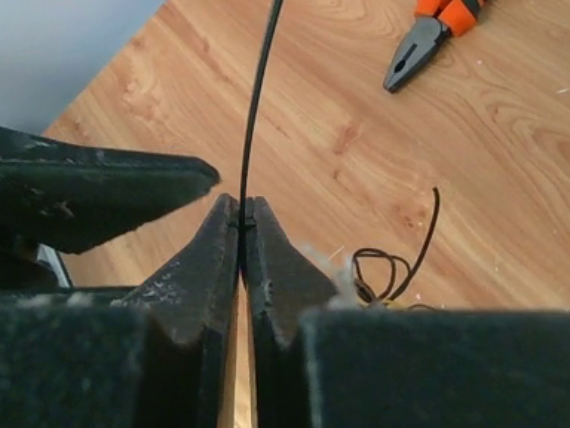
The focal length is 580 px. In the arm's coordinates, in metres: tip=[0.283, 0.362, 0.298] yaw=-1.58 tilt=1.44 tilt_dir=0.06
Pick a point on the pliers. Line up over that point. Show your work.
Pliers: pixel (444, 17)
Where the gripper would land: (465, 371)
Gap right in the image ≈ 0.040 m (measured parallel to the ground, though from here the point appears left of the landing spot)
Gap up in the image ≈ 0.255 m
Image right, in the arm's axes = (cos(yaw), sin(yaw)) = (cos(-1.58), sin(-1.58)) = (-0.009, -1.000)
Image up, in the arm's axes = (-sin(yaw), cos(yaw)) = (1.000, -0.009)
Move = gap right × image right + gap up × image up = 0.040 × (-0.009, -1.000) + 0.255 × (1.000, -0.009) = (0.255, -0.042) m
Goal = tip + move = (0.283, 0.362) + (0.255, -0.042) = (0.538, 0.320) m
Length of the move = √(0.255² + (-0.042)²) = 0.258 m
Lined up before moving (within 0.02 m)? 0.258 ≥ 0.02, so no
